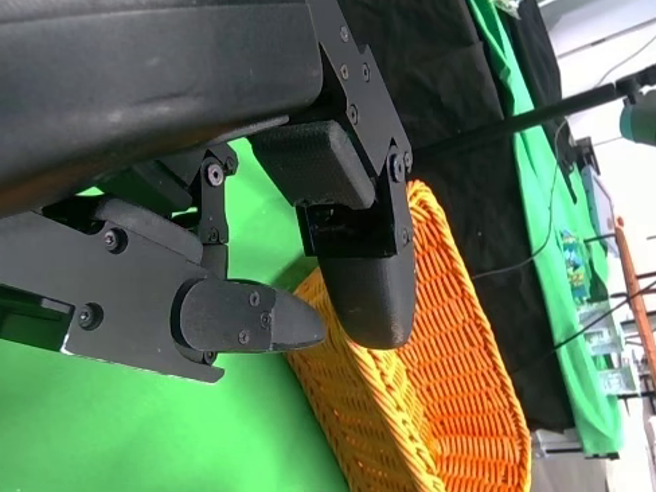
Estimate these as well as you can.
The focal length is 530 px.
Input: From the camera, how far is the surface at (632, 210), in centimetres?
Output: 182.7 cm
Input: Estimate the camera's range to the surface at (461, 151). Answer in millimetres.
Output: 808 mm
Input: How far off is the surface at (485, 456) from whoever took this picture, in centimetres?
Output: 48.4 cm
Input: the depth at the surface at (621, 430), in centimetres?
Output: 99.7 cm
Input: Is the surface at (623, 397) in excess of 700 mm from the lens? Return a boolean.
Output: true
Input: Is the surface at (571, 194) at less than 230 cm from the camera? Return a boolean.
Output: true
